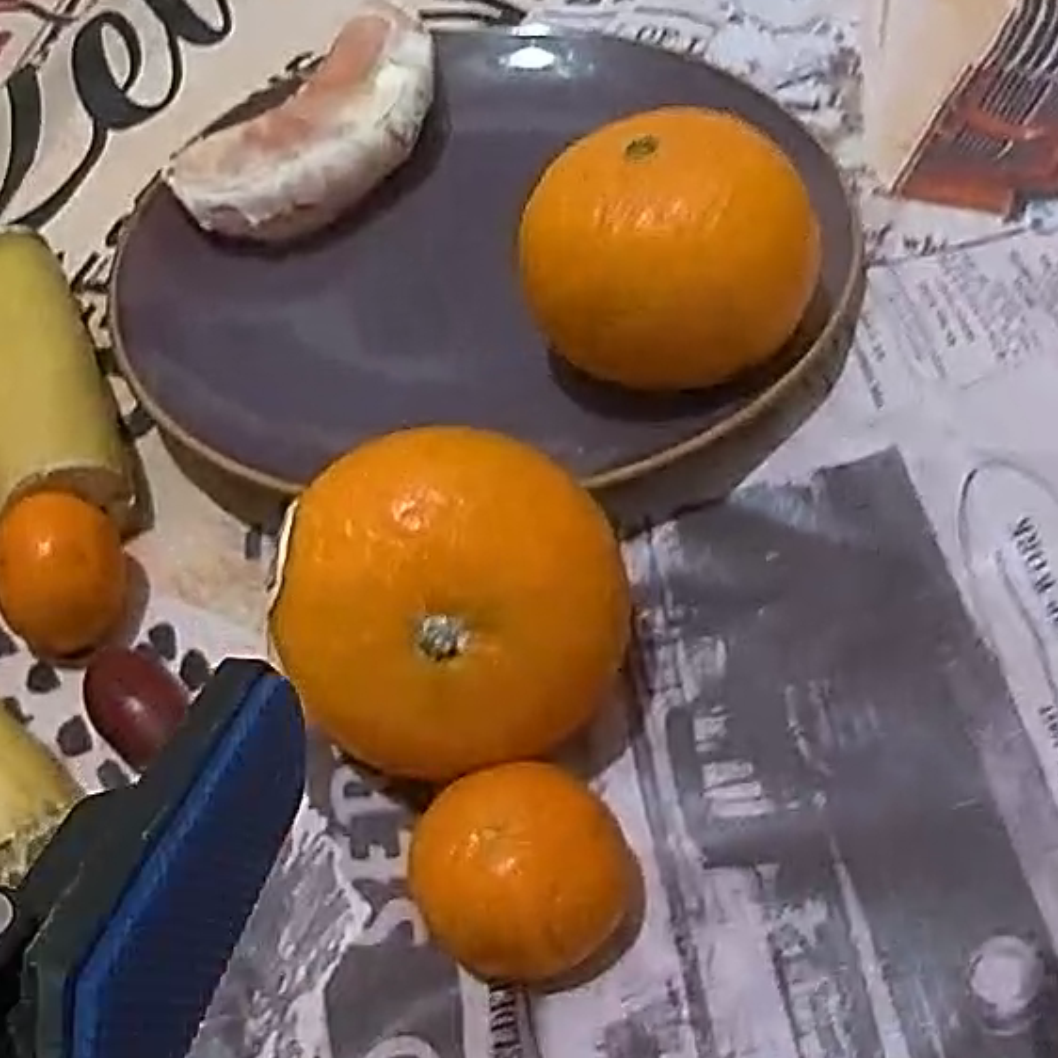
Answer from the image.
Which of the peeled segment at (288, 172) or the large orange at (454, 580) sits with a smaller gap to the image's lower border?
the large orange
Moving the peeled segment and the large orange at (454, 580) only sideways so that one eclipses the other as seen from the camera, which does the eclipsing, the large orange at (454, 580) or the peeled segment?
the large orange
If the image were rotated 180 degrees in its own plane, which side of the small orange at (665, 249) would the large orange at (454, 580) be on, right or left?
right
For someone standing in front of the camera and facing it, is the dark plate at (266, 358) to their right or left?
right
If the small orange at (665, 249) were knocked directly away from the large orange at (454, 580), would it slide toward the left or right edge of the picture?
right
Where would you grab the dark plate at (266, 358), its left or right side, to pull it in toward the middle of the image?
right
